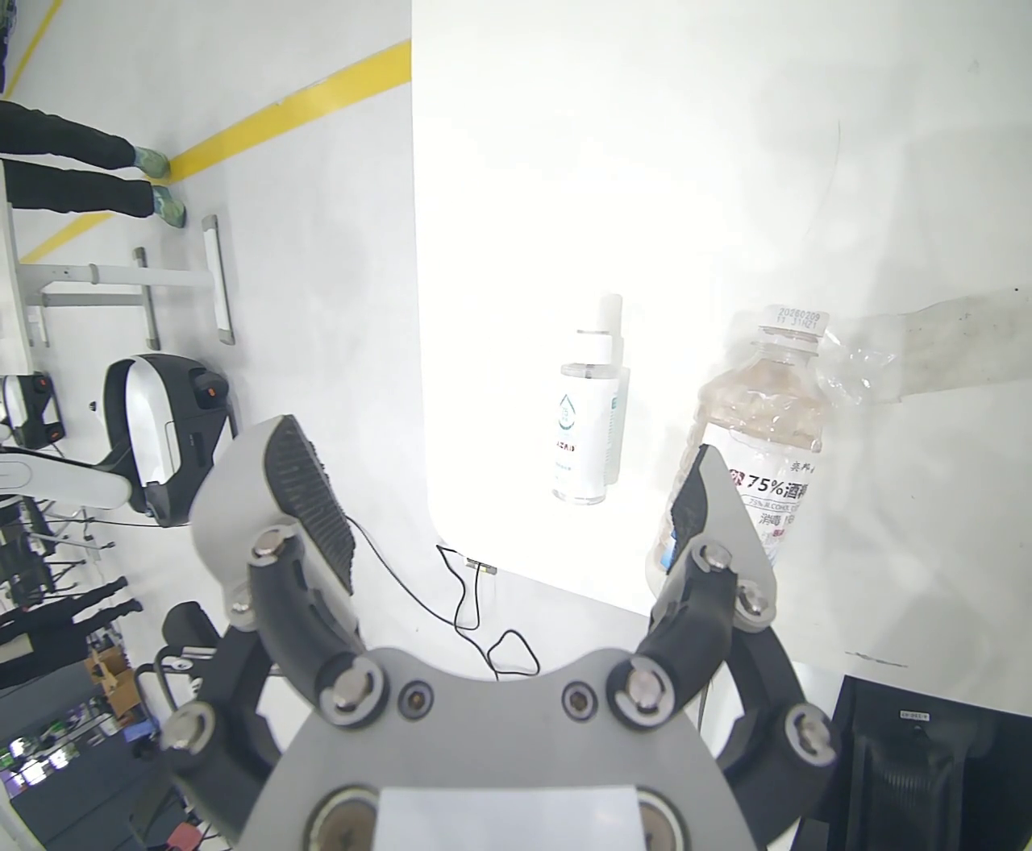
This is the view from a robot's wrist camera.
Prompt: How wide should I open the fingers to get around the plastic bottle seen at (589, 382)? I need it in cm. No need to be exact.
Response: 4 cm, roughly.

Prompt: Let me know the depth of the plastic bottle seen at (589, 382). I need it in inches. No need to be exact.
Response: The camera is 10 in from the plastic bottle seen at (589, 382).

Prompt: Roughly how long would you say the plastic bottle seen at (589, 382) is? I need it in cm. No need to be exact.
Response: I'd say 13 cm.

